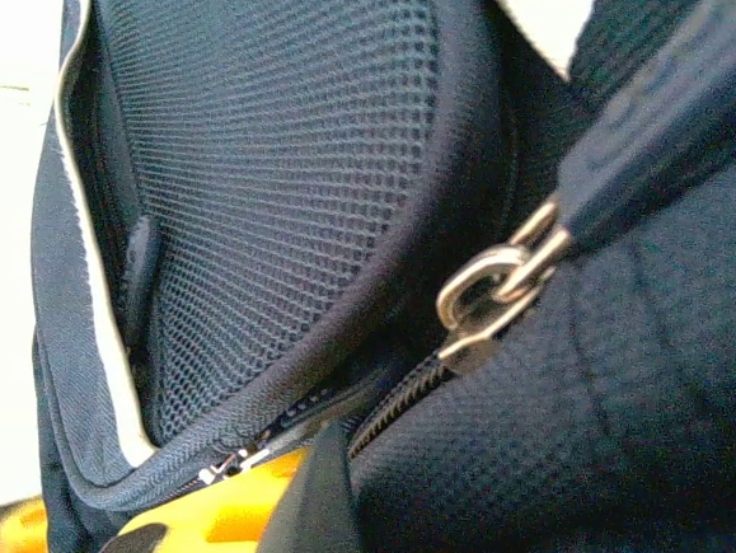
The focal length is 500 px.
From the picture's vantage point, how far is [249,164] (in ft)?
0.388

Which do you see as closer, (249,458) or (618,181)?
(618,181)

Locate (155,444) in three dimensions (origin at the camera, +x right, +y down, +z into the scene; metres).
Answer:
(-0.053, 0.042, 0.123)

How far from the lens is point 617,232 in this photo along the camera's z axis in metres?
0.065

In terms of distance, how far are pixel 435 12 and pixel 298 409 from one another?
0.277 ft

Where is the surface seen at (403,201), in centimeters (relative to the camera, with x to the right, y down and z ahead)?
(0.6, -1.4, 9.1)

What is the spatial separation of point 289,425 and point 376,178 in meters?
0.056

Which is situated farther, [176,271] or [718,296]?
[176,271]

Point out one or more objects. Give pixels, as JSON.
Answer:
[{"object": "zipper", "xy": [395, 403]}]

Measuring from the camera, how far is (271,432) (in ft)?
0.358

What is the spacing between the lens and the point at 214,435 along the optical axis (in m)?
0.110

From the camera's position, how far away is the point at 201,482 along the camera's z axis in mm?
121

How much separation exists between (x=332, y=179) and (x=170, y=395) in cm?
6.8

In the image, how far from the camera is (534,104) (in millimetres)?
93

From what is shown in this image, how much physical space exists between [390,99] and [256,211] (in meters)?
0.041

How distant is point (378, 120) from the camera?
3.75 inches

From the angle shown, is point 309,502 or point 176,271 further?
point 176,271

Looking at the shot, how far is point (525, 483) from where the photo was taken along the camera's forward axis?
0.062 metres
